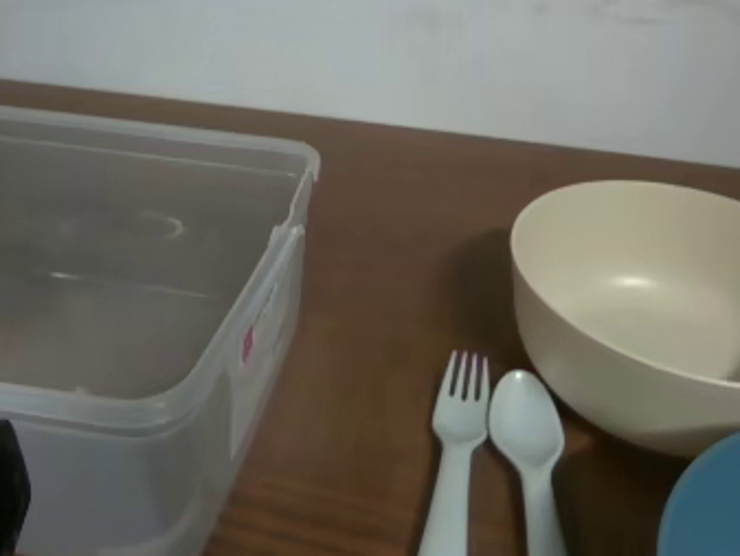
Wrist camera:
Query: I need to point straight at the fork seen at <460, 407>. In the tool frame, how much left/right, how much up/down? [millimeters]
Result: Right by 41 millimeters, then down by 154 millimeters
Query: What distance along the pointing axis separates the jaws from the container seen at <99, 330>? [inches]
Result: 9.4 inches
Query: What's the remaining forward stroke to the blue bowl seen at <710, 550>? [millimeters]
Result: 88 millimeters
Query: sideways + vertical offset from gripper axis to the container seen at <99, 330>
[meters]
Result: Left by 0.143 meters, then down by 0.148 meters
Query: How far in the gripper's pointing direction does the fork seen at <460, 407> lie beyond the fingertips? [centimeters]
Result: 18.8 centimeters
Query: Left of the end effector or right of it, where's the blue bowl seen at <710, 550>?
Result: Right
